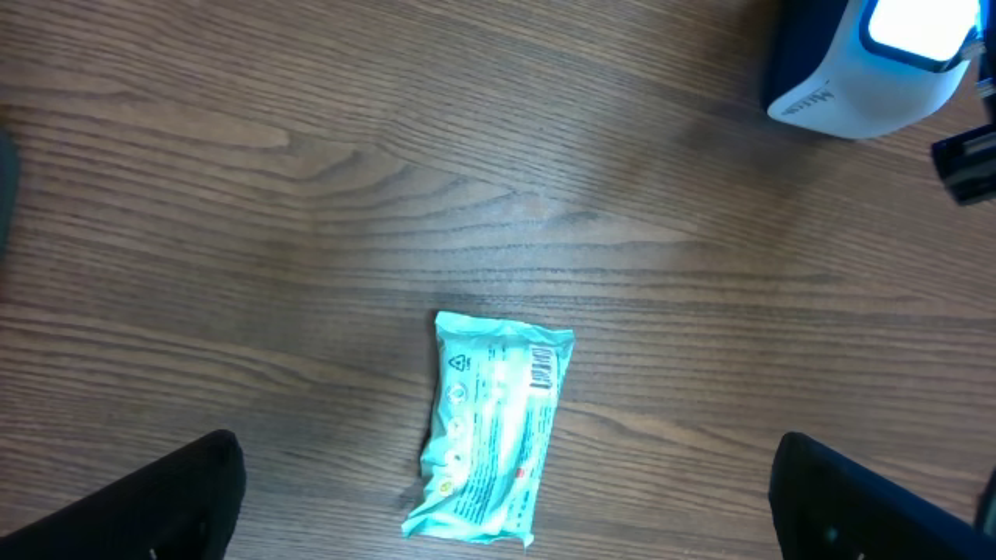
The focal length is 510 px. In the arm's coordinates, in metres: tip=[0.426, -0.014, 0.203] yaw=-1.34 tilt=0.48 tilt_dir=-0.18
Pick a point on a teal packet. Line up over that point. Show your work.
Teal packet: pixel (503, 357)
Where the gripper would land: (427, 333)
Gap right in the picture ~ 0.041 m
Gap up in the picture ~ -0.012 m
Picture right, in the arm's axes = (cos(yaw), sin(yaw)) = (cos(-1.34), sin(-1.34)) = (0.229, -0.973)
Picture up, in the arm's axes = (-sin(yaw), cos(yaw)) = (0.973, 0.229)
Move = gap right * picture right + gap up * picture up = 0.041 * (0.229, -0.973) + (-0.012) * (0.973, 0.229) = (-0.002, -0.043) m
Target = tip + move = (0.426, -0.014) + (-0.002, -0.043) = (0.424, -0.057) m
Length of the move = sqrt((-0.002)**2 + (-0.043)**2) = 0.043 m
Lined up before the move (within 0.02 m)? 0.043 >= 0.02, so no
